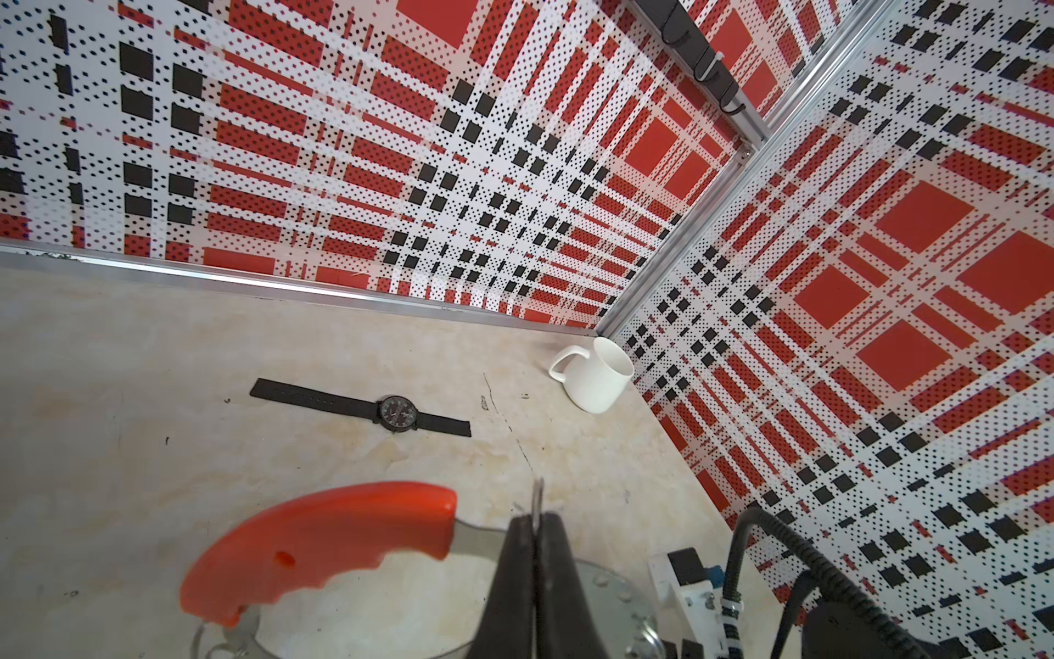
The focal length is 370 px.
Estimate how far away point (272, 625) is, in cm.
24.7
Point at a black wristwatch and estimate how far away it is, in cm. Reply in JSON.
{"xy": [393, 410], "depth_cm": 40.0}
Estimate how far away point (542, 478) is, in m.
0.46
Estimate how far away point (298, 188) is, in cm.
42.6
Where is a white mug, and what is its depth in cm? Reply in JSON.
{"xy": [594, 378], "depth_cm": 56.7}
